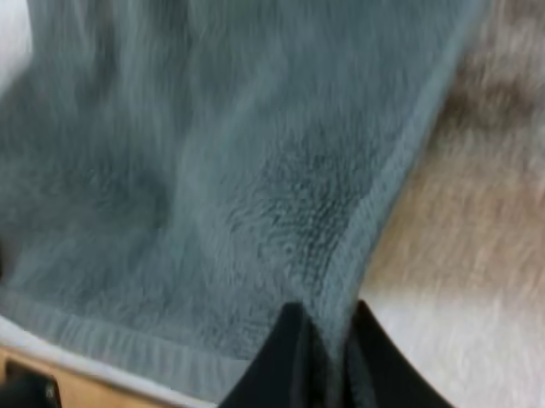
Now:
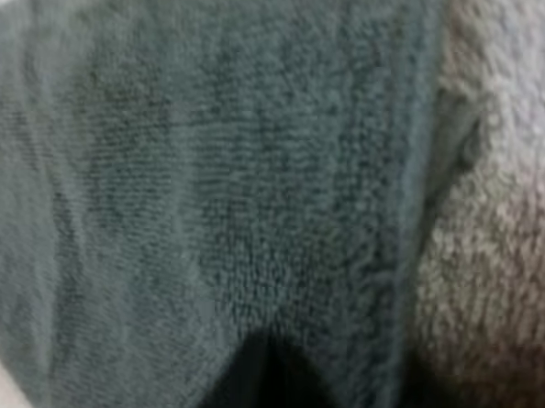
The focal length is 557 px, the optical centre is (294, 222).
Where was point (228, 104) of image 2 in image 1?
out of view
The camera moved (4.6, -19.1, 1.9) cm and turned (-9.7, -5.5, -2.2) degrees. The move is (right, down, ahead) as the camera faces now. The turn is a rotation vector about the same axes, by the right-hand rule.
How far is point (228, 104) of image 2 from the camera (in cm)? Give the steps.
Same point in image 1: out of view, so can't triangulate
Estimated depth: about 12.4 cm
